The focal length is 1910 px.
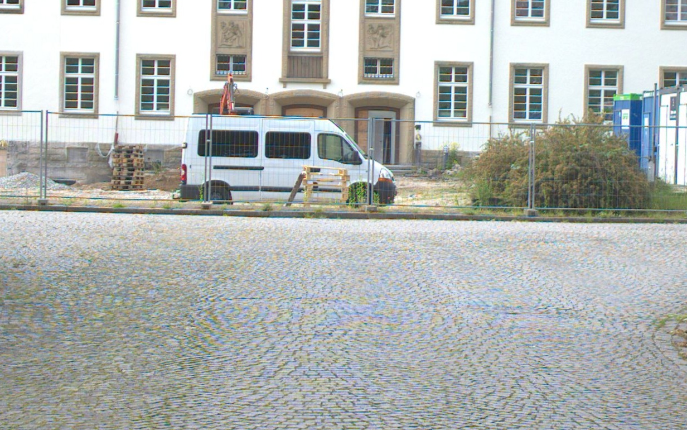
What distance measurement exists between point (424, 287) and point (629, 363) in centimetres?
594

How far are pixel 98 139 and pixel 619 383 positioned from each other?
63548 millimetres

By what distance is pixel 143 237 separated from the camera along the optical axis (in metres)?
28.7

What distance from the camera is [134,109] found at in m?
75.0

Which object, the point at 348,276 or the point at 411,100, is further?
the point at 411,100

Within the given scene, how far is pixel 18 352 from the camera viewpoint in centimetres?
1422

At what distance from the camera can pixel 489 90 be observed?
7512cm

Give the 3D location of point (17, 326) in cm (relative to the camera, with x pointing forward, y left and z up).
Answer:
(1601, 273, -93)

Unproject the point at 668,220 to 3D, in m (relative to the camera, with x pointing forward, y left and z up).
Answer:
(37.50, -6.39, -0.12)

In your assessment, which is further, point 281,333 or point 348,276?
point 348,276

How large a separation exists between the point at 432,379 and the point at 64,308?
6.50 meters

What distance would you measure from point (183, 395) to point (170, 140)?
64173 mm

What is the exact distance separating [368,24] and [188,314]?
58.7 meters

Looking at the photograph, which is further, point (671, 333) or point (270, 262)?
point (270, 262)

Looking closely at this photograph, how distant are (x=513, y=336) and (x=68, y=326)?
3.72m

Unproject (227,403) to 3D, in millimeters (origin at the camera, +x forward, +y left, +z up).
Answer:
(10885, 660, -1063)

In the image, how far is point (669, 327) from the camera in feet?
56.6

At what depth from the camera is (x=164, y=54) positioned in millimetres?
75093

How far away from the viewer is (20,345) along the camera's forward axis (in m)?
14.6

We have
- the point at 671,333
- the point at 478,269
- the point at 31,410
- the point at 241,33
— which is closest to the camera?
the point at 31,410

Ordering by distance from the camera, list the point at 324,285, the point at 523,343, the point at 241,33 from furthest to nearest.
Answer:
the point at 241,33
the point at 324,285
the point at 523,343

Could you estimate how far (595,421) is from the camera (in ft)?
36.0

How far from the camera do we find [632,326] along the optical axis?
1689cm
